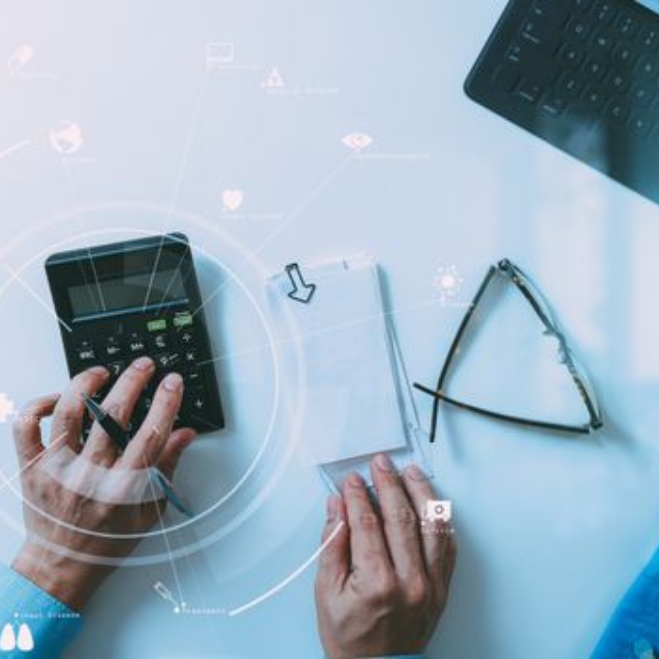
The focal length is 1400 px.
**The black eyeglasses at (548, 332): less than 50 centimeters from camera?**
nope

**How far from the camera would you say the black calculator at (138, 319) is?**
around 99.9 centimeters

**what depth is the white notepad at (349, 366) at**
around 101.0 centimeters

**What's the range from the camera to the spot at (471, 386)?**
around 101.4 centimeters

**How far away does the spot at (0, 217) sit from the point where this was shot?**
around 101.2 centimeters

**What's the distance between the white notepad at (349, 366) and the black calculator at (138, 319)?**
around 15.5 centimeters

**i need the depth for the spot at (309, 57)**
around 100.5 centimeters

